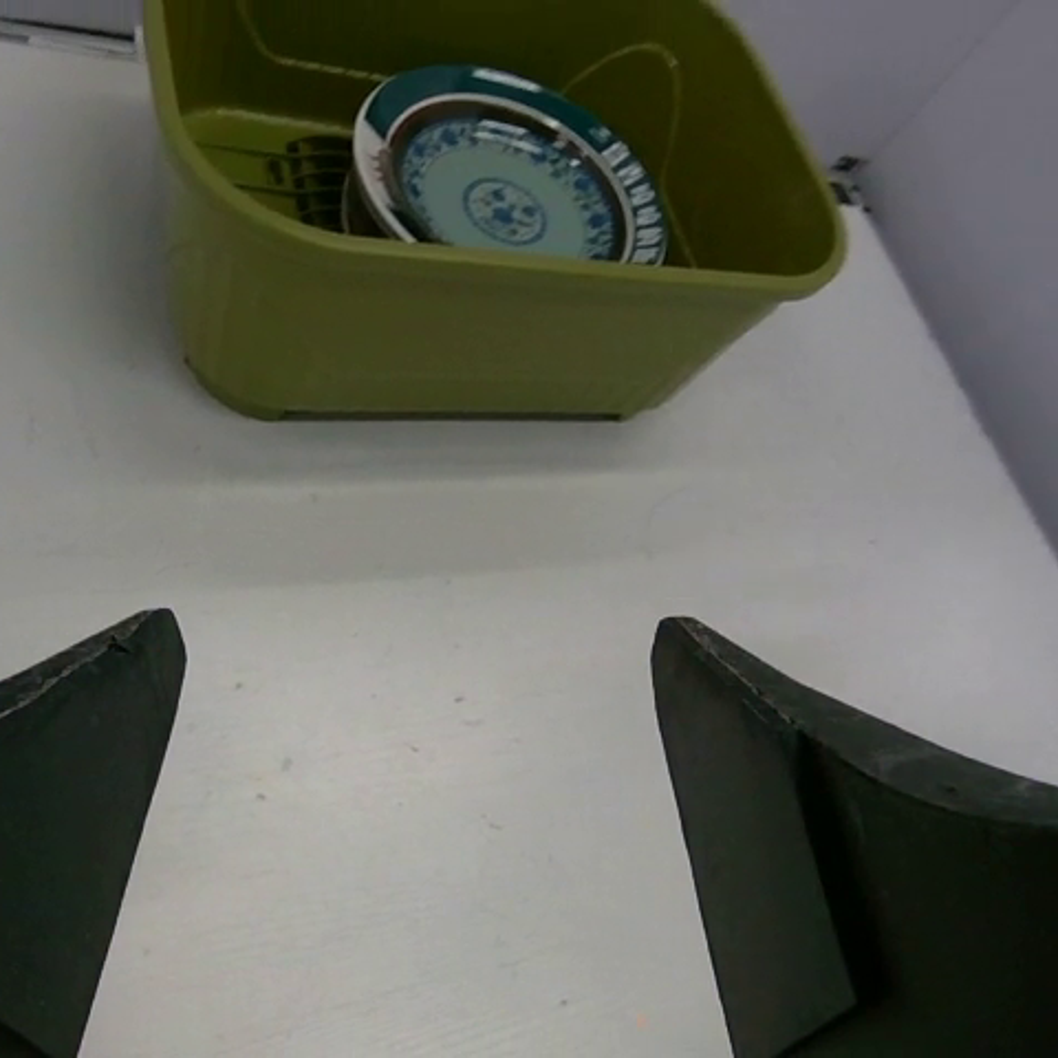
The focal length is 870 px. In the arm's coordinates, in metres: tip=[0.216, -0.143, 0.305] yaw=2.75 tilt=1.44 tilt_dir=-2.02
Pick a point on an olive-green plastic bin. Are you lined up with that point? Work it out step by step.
Olive-green plastic bin: pixel (300, 318)
Going straight down, the gripper lands at: (187, 889)
Gap right in the image ≈ 0.000 m
Gap up in the image ≈ 0.234 m
Image right, in the arm's axes = (cos(yaw), sin(yaw)) = (cos(2.75), sin(2.75)) = (-0.924, 0.382)
Image up, in the arm's axes = (-sin(yaw), cos(yaw)) = (-0.382, -0.924)
Move = gap right × image right + gap up × image up = 0.000 × (-0.924, 0.382) + 0.234 × (-0.382, -0.924) = (-0.089, -0.216) m
Goal = tip + move = (0.216, -0.143) + (-0.089, -0.216) = (0.127, -0.359) m
Length of the move = √((-0.089)² + (-0.216)²) = 0.234 m
Lined up (within 0.02 m)? 0.234 ≥ 0.02, so no
